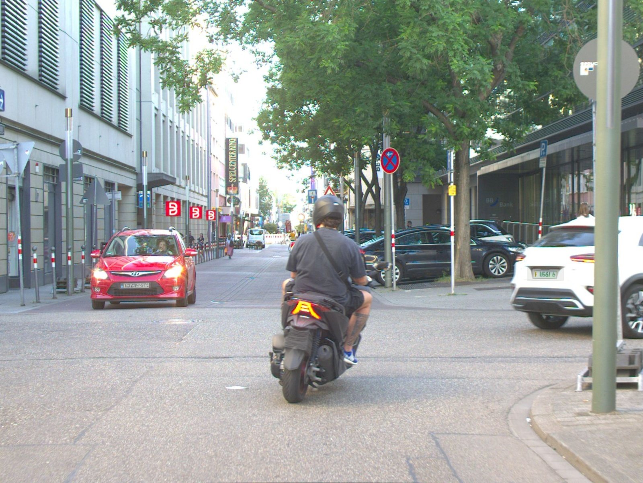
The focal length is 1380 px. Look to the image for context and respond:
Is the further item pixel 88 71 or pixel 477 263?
pixel 88 71

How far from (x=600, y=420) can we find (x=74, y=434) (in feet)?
12.6

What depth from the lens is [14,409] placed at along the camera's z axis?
11136mm

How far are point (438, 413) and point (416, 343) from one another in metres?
5.61

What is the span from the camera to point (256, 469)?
8341mm

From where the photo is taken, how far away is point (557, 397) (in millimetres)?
11729

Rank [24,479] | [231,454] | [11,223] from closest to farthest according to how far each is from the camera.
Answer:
1. [24,479]
2. [231,454]
3. [11,223]

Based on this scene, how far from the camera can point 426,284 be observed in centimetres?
3281

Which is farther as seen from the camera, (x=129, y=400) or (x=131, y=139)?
(x=131, y=139)

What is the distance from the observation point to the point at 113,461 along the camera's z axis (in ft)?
28.3

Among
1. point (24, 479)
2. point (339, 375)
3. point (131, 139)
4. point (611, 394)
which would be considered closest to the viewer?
point (24, 479)

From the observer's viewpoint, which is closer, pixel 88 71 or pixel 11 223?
pixel 11 223

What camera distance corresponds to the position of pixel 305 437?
960 cm

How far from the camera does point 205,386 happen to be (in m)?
12.4

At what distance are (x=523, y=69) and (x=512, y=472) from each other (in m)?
20.2

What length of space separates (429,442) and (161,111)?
60921mm

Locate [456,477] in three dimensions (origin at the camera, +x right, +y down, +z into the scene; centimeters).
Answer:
(81, 141, 829)

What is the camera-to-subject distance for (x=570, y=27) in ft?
108

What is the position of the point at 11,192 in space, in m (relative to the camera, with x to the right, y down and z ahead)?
(-7.53, -1.18, 33.43)

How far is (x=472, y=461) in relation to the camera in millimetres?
8900

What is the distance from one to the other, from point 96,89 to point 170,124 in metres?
26.8

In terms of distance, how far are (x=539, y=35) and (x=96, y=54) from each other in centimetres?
2024

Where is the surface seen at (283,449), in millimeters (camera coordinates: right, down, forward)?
(-254, 1365, 9092)
